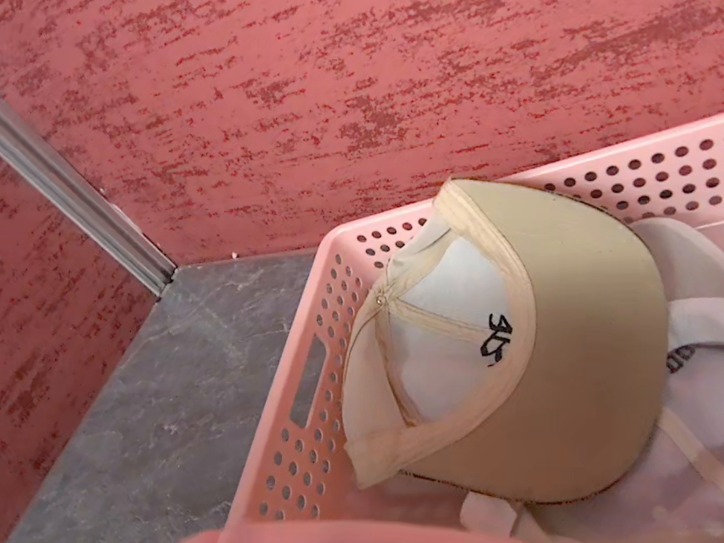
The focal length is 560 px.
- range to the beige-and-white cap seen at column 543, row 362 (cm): 34.1
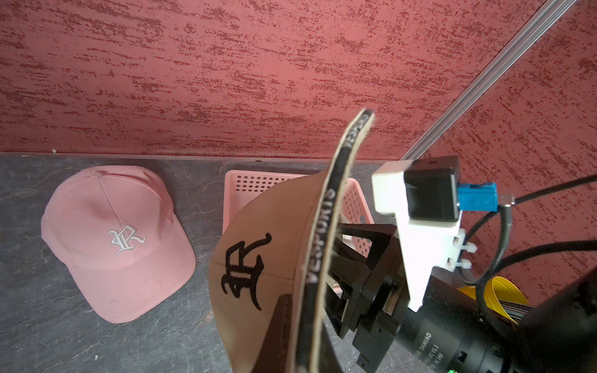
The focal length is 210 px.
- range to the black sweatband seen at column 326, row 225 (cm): 6.9
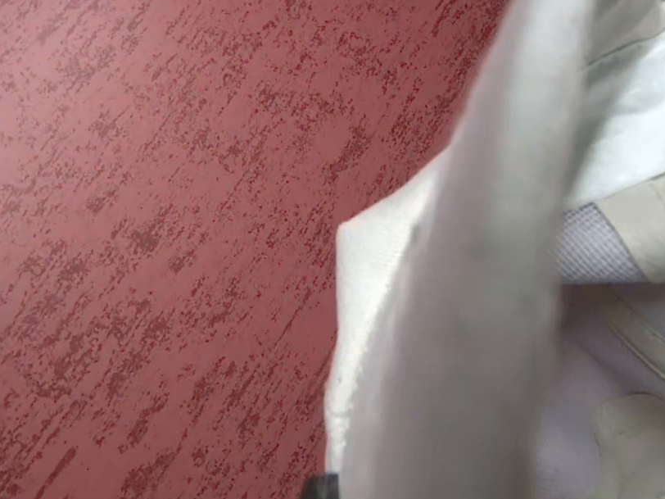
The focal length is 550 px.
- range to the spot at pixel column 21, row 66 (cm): 47.8
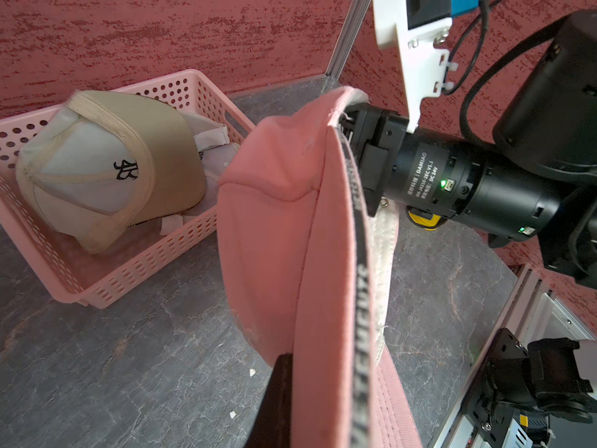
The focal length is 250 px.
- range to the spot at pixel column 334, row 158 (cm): 9.4
